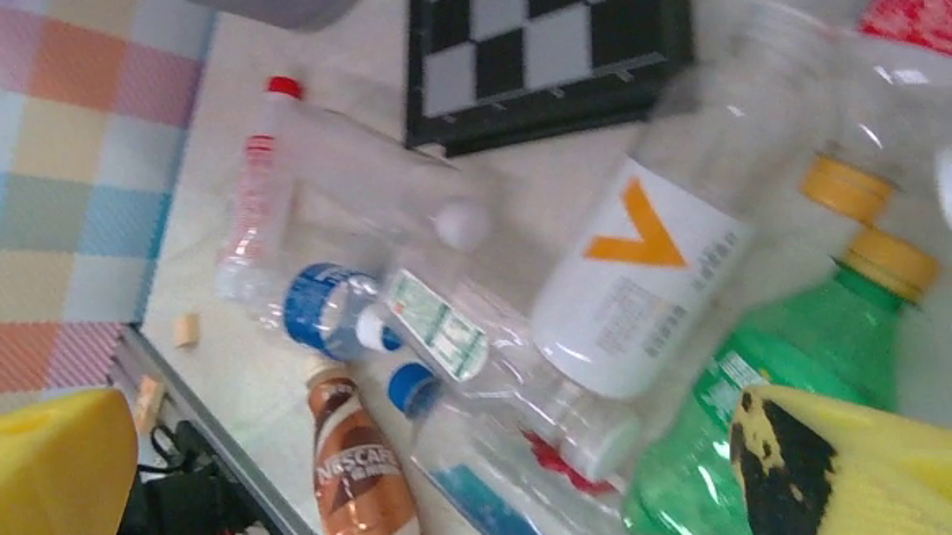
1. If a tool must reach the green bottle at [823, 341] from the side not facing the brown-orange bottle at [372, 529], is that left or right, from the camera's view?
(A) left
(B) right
B
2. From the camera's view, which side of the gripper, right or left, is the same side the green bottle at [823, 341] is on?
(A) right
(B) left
A
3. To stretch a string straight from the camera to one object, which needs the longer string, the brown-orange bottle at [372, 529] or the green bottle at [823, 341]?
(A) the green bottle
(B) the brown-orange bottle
B
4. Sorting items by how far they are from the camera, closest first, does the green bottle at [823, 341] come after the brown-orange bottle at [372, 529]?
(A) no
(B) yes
A
